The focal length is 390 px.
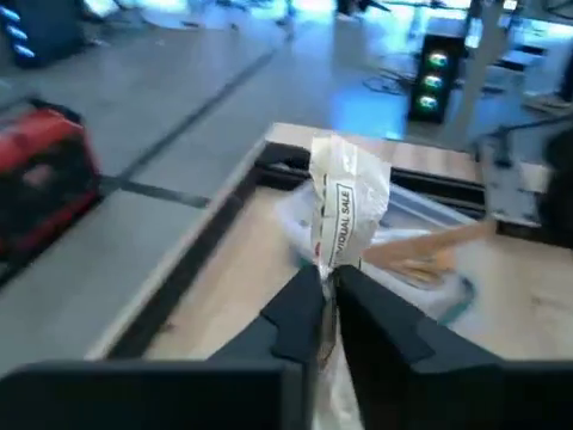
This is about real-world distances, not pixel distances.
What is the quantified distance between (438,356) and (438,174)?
461 millimetres

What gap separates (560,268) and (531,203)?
76mm

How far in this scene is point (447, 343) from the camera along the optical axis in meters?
0.062

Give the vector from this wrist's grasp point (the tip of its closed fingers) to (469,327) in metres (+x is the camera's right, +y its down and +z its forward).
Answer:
(0.159, 0.086, 0.246)

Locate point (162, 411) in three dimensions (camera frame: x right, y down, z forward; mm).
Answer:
(-11, 18, 36)

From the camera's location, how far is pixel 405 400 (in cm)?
6.0

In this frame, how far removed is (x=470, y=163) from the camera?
1.699 ft

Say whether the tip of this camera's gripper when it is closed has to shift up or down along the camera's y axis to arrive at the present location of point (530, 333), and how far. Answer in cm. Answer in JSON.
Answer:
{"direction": "down", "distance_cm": 9.4}

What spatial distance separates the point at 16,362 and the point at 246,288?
3.613 ft

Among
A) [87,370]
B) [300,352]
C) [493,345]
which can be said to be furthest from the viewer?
[493,345]

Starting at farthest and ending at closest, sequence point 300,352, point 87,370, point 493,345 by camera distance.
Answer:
1. point 493,345
2. point 300,352
3. point 87,370

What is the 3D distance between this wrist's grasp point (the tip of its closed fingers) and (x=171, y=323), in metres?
0.277

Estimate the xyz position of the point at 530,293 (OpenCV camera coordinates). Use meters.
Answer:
(0.253, 0.081, 0.390)

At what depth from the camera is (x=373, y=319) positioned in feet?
0.242

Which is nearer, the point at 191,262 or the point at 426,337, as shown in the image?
the point at 426,337

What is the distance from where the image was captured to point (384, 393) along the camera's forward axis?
0.069m

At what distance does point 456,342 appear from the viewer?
6.3 centimetres

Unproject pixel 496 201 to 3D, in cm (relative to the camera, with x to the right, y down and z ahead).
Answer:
(23.4, -1.5, 42.4)

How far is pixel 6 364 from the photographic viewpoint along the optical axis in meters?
1.113

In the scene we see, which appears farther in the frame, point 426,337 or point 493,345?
point 493,345

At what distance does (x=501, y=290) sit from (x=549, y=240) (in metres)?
0.091

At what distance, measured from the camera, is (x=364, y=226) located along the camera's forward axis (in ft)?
0.353

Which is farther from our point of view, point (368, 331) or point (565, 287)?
point (565, 287)

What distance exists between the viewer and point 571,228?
0.404 meters

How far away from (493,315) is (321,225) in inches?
13.57

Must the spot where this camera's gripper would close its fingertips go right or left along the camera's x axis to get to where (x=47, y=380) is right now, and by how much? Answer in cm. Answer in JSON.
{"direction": "left", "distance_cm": 3.4}

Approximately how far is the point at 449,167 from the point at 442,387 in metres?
0.502
